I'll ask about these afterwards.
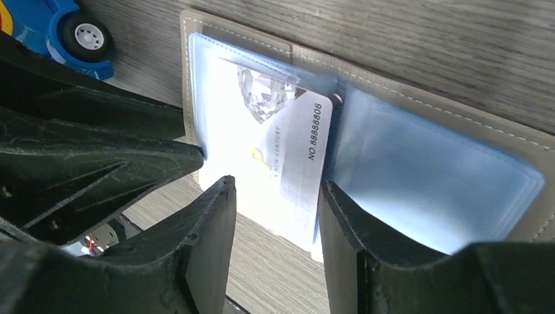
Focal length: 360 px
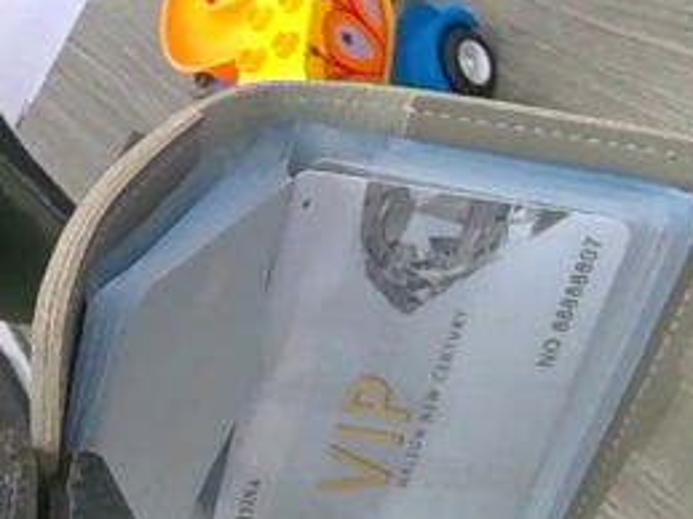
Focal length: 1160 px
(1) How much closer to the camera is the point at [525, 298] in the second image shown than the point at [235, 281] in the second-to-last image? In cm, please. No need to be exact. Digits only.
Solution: 10
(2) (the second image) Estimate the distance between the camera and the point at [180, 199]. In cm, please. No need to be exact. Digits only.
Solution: 15
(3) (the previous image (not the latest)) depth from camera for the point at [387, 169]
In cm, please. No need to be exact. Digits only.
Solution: 13
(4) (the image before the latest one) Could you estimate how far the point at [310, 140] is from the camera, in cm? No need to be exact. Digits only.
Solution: 14
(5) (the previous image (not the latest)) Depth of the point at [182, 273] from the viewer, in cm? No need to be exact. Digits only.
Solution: 7
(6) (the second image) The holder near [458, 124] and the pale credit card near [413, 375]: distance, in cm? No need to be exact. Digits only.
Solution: 4
